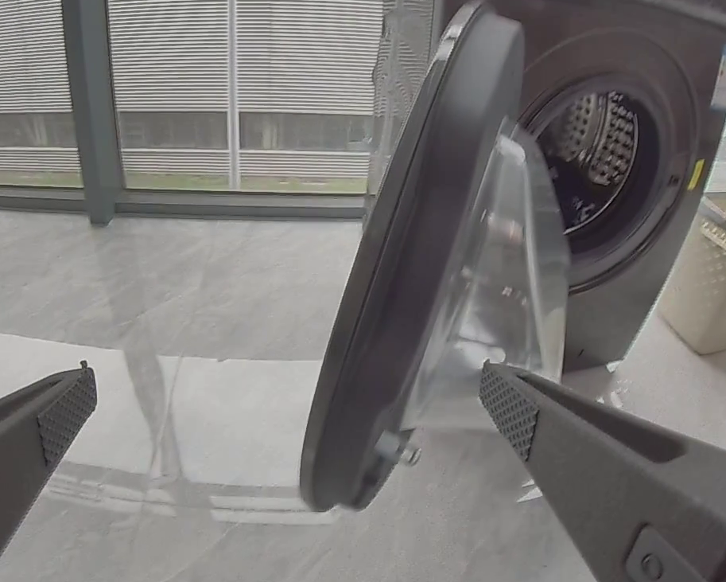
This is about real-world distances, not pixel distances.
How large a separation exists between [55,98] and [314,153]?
2.933 feet

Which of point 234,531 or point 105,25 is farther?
point 105,25

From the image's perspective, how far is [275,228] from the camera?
128.8 cm

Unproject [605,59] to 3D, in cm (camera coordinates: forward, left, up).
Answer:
(49.3, -36.2, 29.6)

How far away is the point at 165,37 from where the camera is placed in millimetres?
955

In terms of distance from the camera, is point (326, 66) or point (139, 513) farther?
point (326, 66)

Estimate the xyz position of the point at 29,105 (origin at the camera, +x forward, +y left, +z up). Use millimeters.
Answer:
(975, 1094, 549)

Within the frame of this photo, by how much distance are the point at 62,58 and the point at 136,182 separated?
1.611 ft

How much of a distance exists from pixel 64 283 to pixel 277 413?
0.671m

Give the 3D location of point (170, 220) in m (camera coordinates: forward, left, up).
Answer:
(1.233, 0.620, 0.206)

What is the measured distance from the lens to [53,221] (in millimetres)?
1124

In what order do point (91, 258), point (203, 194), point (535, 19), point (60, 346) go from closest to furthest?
point (535, 19), point (60, 346), point (91, 258), point (203, 194)

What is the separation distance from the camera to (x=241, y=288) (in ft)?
3.420

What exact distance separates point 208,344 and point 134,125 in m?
0.781

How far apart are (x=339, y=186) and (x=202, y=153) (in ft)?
1.583

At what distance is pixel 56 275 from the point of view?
37.06 inches

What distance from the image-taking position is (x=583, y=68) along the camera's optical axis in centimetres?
49.9

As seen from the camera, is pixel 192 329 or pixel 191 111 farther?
pixel 191 111

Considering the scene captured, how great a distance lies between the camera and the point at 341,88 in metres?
1.166

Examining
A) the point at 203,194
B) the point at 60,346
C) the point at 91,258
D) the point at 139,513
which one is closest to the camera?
the point at 139,513

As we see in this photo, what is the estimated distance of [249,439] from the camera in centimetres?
73.4

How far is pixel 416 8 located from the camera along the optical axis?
0.506 m

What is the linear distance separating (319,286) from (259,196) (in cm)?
44.5
